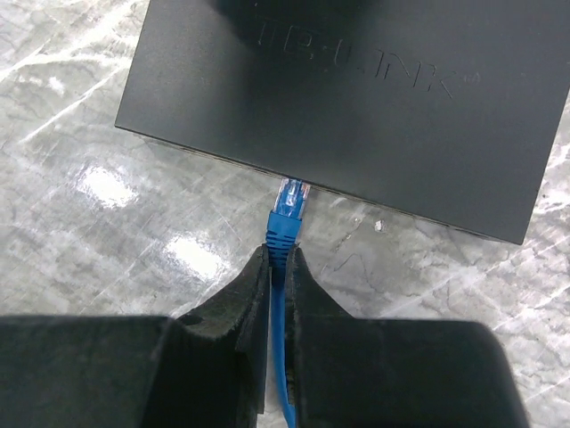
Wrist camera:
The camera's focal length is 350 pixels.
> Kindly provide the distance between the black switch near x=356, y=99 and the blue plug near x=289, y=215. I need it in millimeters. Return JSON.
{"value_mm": 53}
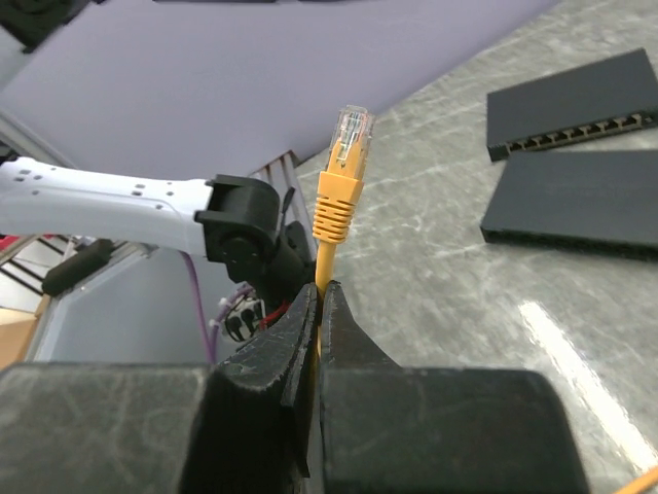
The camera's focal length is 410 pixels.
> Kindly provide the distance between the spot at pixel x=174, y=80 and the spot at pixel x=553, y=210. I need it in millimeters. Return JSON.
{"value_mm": 528}
